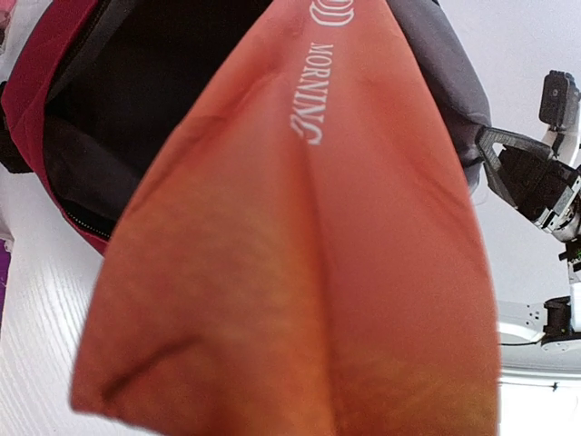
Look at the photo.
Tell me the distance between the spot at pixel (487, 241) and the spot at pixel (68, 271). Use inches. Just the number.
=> 29.6
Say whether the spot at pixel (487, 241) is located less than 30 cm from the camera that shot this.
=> no
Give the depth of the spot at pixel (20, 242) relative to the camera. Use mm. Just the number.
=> 135
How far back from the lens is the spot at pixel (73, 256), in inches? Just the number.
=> 6.4
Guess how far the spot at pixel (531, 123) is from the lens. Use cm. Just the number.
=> 50.1
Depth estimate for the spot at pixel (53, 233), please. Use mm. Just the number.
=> 152
